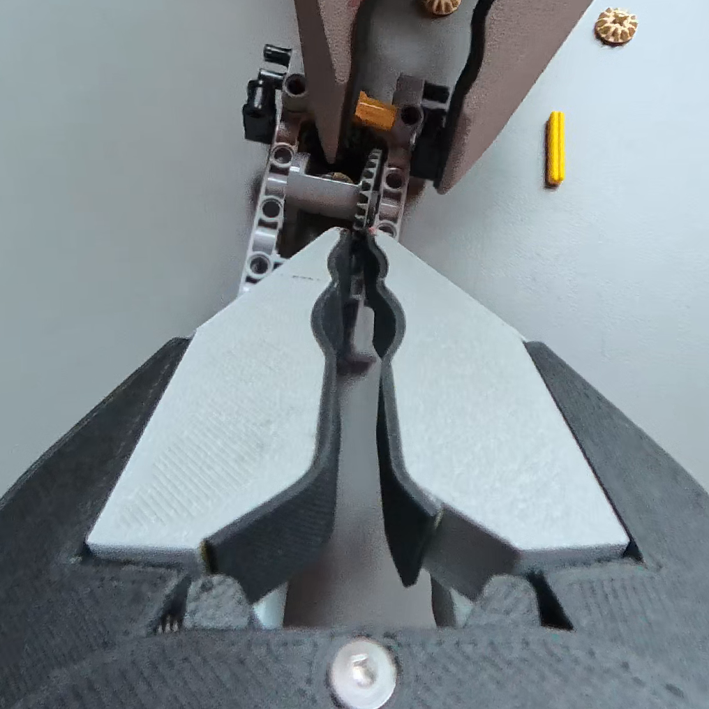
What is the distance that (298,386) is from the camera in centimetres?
8.8

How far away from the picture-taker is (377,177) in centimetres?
14.7

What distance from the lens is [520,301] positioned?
159 millimetres

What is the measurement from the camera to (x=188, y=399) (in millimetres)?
85

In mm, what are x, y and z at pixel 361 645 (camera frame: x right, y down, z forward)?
(1, 26, 56)

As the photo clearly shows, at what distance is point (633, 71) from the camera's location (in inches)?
6.64

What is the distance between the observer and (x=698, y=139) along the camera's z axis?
16.4 centimetres

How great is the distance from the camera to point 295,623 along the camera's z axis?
0.15 m

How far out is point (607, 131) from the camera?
0.544 feet

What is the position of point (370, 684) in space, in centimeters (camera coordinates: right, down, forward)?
(0.2, 3.0, 5.7)

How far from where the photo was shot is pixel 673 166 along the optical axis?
0.16 m
